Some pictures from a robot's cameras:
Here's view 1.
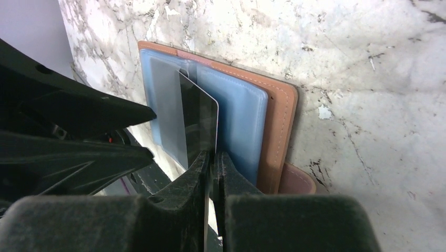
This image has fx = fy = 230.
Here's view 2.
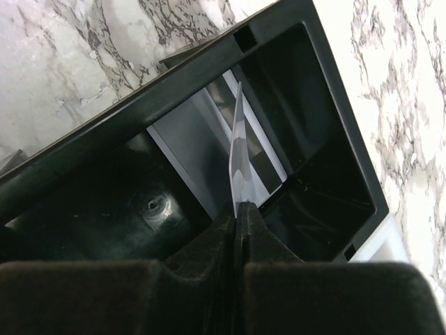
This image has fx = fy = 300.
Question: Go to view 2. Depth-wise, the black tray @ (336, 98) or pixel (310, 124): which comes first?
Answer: black tray @ (336, 98)

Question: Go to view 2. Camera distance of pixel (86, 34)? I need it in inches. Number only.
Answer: 5.9

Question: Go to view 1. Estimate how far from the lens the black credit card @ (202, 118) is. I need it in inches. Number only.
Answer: 5.8

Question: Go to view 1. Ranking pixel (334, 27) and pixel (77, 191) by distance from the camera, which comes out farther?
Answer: pixel (77, 191)

